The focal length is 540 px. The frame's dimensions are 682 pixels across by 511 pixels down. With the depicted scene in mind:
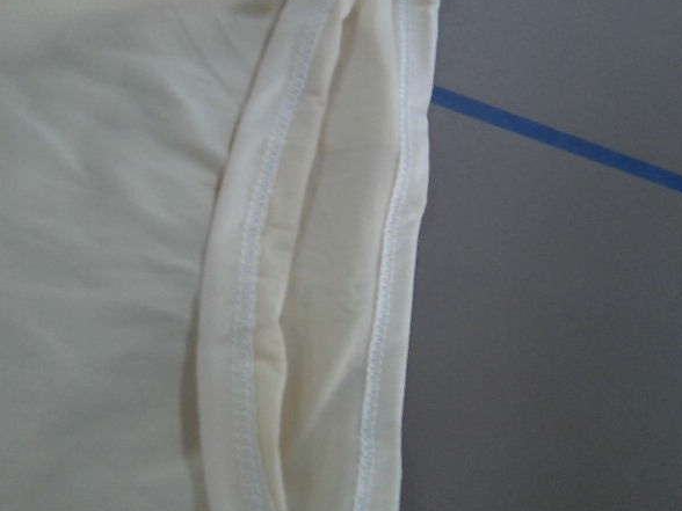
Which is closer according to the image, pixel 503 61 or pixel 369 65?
pixel 369 65

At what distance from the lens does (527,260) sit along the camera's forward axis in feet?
0.831

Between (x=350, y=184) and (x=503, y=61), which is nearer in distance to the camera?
(x=350, y=184)

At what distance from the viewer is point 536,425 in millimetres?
234

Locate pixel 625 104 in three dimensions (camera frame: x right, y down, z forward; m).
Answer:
(0.156, -0.083, 0.296)

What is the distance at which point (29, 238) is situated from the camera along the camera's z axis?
0.607 feet

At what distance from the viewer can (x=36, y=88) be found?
19.9 cm

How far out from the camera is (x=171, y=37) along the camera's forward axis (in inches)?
8.74

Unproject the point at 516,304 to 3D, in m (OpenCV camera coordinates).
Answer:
(0.080, 0.022, 0.246)

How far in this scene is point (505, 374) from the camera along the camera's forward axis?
236 mm

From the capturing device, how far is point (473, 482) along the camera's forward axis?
0.220 m

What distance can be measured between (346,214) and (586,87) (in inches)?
6.42

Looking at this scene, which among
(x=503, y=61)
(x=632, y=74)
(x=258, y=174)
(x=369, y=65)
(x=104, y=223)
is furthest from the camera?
(x=632, y=74)

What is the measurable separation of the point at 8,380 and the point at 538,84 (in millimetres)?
271

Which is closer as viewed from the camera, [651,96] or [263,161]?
[263,161]

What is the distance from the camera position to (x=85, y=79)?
207 mm

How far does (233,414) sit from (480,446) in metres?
0.105

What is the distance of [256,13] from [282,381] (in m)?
0.161

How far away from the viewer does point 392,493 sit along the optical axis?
8.01 inches

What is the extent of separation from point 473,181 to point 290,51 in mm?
103

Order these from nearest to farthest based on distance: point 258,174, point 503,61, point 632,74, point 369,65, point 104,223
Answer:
point 104,223 < point 258,174 < point 369,65 < point 503,61 < point 632,74

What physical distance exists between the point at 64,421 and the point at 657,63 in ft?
1.140

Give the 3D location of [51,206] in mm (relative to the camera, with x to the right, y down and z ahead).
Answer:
(-103, -17, 190)
